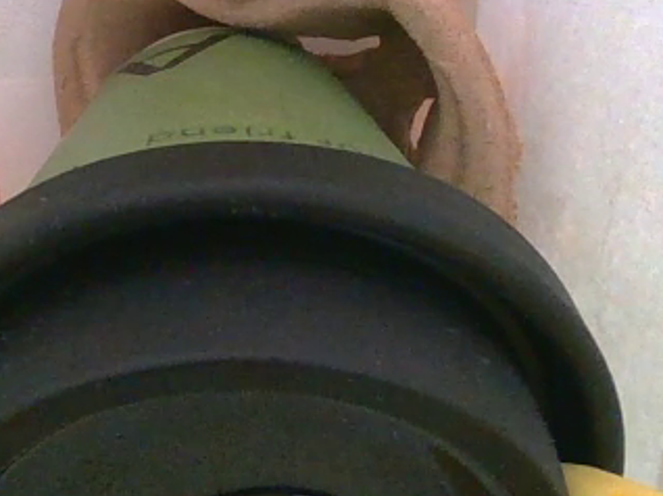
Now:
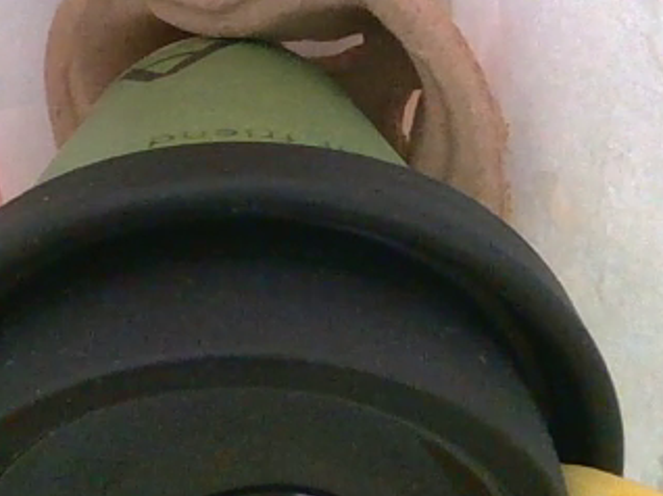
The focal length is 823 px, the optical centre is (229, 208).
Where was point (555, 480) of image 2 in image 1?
on the gripper
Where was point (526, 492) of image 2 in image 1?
on the gripper
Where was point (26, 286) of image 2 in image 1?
on the gripper
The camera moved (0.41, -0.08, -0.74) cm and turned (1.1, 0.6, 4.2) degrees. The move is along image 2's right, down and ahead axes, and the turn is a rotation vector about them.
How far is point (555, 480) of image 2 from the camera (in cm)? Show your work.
Same point in image 1: it moves with the camera, so can't triangulate
Depth ≈ 7.2 cm
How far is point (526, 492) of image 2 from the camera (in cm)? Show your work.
Same point in image 1: it moves with the camera, so can't triangulate
Depth ≈ 7.1 cm
